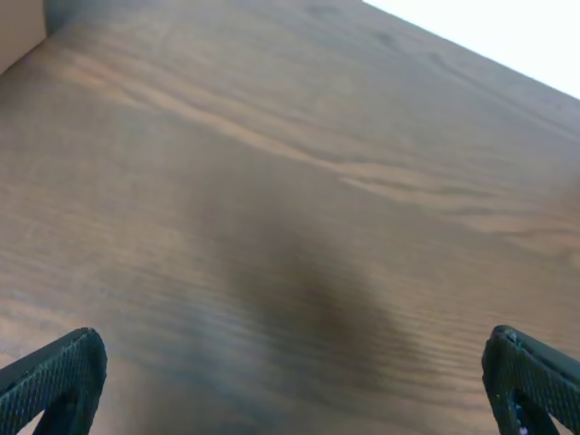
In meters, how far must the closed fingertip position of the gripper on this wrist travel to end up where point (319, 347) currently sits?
0.131

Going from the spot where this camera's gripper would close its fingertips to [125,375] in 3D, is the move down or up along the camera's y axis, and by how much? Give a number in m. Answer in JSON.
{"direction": "down", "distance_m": 0.038}

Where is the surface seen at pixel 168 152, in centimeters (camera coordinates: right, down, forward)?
(-8.1, -4.3, 26.1)

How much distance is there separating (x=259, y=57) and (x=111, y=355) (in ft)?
0.927

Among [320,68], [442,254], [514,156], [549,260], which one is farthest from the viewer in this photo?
[514,156]

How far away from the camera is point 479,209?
341 millimetres

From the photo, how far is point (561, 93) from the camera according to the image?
57.0 centimetres

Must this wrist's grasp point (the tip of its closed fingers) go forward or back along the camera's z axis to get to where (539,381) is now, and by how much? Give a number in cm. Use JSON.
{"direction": "back", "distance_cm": 2.0}

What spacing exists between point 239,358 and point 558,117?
538mm

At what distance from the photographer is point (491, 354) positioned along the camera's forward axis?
93 millimetres

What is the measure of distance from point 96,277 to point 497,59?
595 mm

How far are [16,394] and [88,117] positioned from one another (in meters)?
0.228

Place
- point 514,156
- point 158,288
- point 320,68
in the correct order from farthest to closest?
point 514,156 → point 320,68 → point 158,288

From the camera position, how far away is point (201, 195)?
250 mm

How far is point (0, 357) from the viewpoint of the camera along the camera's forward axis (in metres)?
0.167

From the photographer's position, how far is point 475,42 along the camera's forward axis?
54.6 centimetres

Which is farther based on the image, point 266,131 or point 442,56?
point 442,56

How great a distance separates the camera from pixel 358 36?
452 millimetres

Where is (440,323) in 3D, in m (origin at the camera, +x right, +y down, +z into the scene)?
(0.099, 0.069, 0.256)

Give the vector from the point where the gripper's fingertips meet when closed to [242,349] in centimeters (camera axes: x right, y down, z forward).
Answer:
(-2.5, 3.4, 10.8)

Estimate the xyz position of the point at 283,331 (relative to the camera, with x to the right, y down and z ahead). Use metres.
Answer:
(-0.004, 0.063, 0.217)

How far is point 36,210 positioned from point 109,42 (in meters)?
0.164

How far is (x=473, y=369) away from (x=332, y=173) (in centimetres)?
16.4

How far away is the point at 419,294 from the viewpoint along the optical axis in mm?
264

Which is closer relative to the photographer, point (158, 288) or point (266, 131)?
point (158, 288)

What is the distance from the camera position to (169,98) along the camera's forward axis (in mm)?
290

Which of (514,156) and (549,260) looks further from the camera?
(514,156)
